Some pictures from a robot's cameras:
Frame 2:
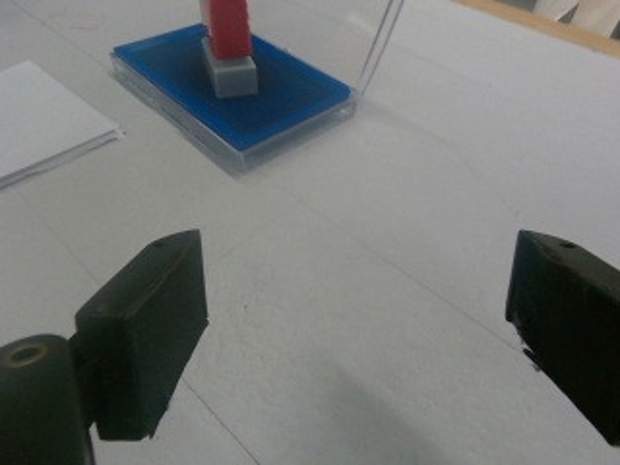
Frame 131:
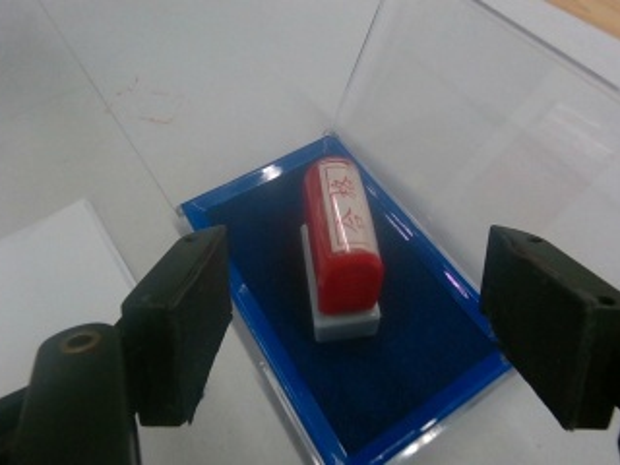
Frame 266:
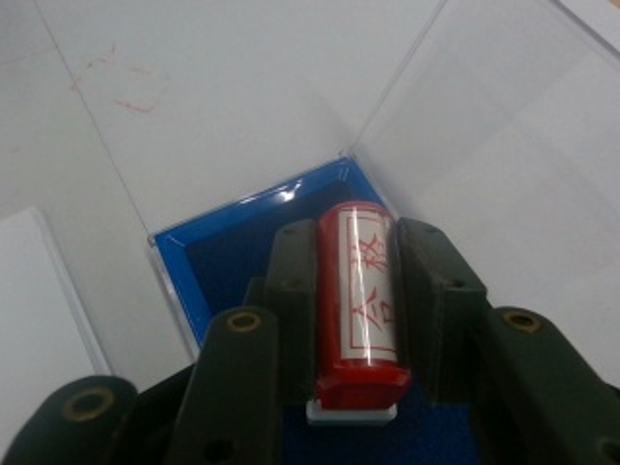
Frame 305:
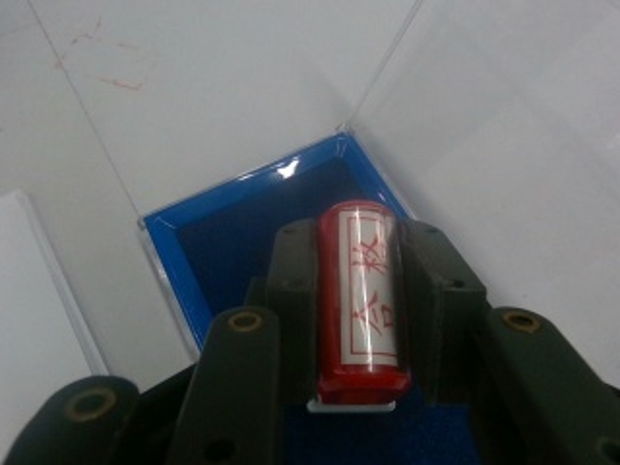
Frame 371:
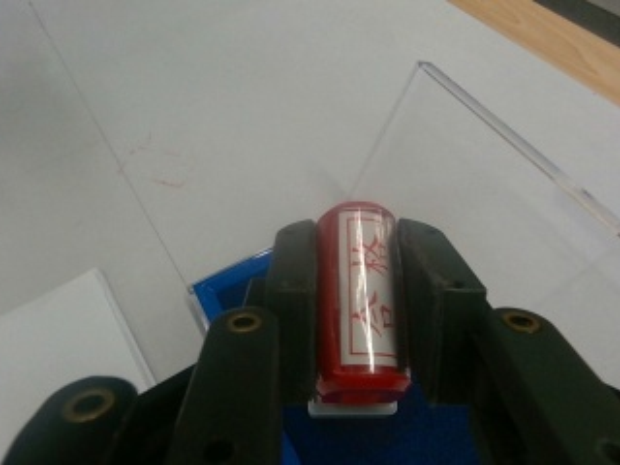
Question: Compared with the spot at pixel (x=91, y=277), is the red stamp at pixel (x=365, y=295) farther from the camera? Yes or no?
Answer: no

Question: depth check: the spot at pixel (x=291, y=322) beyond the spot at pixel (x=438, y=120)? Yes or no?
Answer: no

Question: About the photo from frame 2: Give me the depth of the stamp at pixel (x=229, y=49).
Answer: 224 mm

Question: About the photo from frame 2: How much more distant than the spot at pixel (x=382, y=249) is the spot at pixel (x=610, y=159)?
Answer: 54 mm

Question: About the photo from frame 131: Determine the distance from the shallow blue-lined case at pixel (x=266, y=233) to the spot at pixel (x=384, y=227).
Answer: 51 mm

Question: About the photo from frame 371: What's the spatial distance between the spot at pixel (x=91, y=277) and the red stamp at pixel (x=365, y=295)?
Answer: 176 mm

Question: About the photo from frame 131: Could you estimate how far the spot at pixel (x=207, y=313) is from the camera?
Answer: 85 mm

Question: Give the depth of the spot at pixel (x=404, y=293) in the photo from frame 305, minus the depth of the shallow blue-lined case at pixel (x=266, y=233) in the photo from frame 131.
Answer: -96 mm

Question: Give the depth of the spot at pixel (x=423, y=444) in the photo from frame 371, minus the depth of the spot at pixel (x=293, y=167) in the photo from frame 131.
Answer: -46 mm

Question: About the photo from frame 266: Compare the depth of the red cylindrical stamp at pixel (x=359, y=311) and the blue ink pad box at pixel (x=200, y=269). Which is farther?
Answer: the blue ink pad box

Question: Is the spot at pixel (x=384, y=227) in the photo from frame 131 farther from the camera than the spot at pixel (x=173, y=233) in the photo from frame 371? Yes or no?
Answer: no

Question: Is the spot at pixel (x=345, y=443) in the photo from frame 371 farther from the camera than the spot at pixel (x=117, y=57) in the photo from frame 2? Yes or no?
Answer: no

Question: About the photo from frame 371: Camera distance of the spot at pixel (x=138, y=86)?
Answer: 299 mm

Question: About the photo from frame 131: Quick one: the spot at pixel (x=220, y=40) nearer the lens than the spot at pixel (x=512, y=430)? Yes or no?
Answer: no

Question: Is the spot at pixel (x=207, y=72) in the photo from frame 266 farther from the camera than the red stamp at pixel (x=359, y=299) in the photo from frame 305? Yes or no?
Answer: yes

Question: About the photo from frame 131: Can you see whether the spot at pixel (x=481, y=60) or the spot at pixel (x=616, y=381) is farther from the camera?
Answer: the spot at pixel (x=481, y=60)

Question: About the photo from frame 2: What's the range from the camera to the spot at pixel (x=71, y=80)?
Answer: 272 mm

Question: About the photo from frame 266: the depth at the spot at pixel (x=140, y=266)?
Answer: 165 mm

